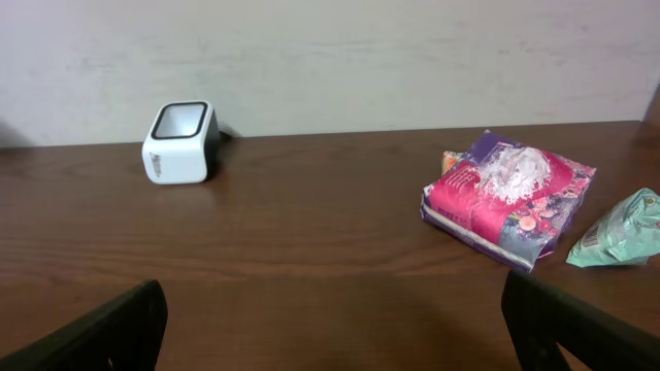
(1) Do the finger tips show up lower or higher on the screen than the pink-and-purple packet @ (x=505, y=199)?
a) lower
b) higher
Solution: a
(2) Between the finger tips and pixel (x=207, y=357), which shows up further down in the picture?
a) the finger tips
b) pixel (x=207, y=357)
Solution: b
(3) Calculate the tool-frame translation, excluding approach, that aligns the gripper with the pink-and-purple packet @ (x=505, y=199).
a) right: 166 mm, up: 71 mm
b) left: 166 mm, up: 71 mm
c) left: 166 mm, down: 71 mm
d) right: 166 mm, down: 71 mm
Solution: d
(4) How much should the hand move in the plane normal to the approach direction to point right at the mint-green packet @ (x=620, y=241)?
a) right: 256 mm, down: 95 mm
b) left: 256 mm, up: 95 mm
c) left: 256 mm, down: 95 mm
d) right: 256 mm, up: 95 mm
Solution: a
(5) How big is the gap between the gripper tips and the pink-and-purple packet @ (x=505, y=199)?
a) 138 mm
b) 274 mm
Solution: b
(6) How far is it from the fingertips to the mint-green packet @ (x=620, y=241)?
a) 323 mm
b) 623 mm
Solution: a
